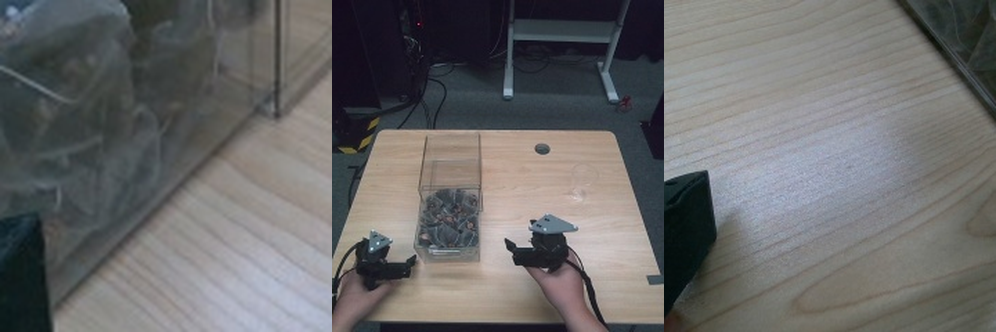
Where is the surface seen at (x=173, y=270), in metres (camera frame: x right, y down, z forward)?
(0.003, 0.036, 0.223)

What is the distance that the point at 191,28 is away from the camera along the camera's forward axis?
210mm

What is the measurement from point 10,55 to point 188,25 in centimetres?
6.3

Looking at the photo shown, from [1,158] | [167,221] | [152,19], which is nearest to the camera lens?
[1,158]

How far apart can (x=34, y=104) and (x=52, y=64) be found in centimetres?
1.1

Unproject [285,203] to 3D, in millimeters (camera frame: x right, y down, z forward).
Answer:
(44, 14, 237)

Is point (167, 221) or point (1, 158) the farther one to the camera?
point (167, 221)

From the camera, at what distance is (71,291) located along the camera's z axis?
0.216 metres

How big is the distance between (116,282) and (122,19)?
0.087 metres

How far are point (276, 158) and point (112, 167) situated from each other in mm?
74

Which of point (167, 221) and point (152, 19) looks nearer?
point (152, 19)

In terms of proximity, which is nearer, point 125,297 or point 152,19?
point 152,19

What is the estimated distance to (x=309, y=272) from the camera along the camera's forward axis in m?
0.214

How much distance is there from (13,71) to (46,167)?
1.17 inches

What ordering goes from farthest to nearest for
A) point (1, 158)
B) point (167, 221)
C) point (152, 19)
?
point (167, 221), point (152, 19), point (1, 158)

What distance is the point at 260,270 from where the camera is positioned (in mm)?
218

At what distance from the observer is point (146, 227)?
237 millimetres

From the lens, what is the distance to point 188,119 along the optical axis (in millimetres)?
230

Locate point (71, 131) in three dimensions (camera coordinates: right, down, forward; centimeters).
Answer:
(-2.6, -0.9, 18.8)

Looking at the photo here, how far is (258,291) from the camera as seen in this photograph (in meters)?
0.212

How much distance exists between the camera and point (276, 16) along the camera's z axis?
23.5cm

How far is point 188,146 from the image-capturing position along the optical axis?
23.6cm

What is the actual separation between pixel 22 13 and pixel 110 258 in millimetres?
93
